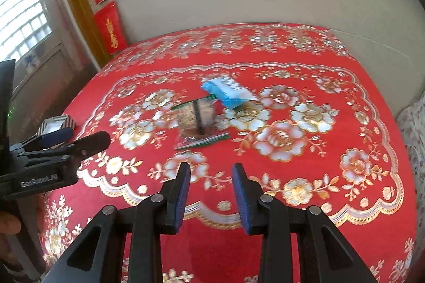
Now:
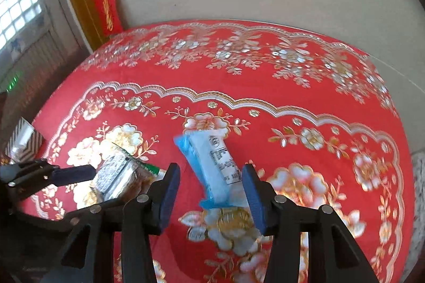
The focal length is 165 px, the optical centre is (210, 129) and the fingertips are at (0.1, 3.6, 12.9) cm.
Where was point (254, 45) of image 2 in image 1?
[237, 38]
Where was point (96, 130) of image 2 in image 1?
[135, 100]
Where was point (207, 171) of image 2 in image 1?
[227, 91]
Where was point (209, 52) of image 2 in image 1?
[207, 46]
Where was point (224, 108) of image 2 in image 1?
[224, 69]
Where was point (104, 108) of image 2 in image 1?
[136, 87]
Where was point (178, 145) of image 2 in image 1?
[203, 87]
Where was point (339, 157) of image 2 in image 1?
[303, 79]
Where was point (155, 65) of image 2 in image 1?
[170, 59]
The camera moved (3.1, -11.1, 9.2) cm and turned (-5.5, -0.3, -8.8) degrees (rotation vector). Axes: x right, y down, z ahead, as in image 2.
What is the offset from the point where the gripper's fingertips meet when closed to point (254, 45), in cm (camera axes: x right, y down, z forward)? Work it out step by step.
In image 1: (237, 38)
Lens distortion: too large to triangulate
Depth by eye ~ 27.6 cm
Right of the camera ~ 8.4 cm
Down from the camera ~ -15.8 cm
From the fingertips = (right, down, depth) - fingertips = (8.4, -15.8, 27.6) - (0.1, 3.6, 12.9) = (8.3, -19.4, 14.7) cm
Is that point where the fingertips would close? no
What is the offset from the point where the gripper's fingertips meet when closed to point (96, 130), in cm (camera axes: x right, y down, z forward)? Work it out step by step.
In image 1: (135, 100)
Lens distortion: too large to triangulate
Depth by eye ~ 20.0 cm
Right of the camera ~ -16.6 cm
Down from the camera ~ 0.2 cm
From the fingertips = (right, down, depth) - fingertips = (-16.6, 0.2, 20.0) - (0.1, 3.6, 12.9) = (-16.7, -3.4, 7.1) cm
Is that point where the fingertips would close? no
